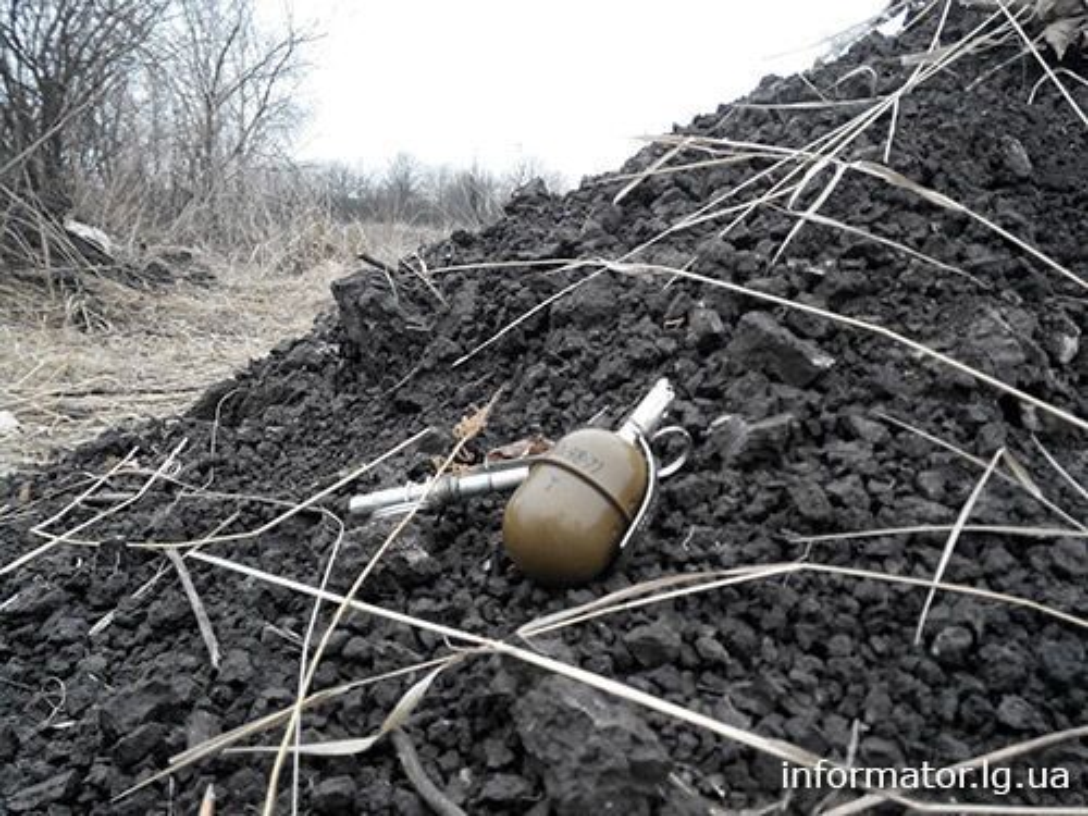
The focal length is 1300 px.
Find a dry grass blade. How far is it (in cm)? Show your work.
Position in the image: (534, 662)
Edges: (199, 553), (817, 758)
Span in the image = √((817 − 199)² + (758 − 553)²) = 651 px
Real span ≈ 26.0 cm
Distance from the camera = focal length × real span ÷ span in the image = 1300 × 26.0 ÷ 651 = 51.9 cm
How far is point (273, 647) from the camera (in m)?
0.64
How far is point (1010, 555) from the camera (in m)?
0.59
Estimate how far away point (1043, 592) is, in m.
0.57
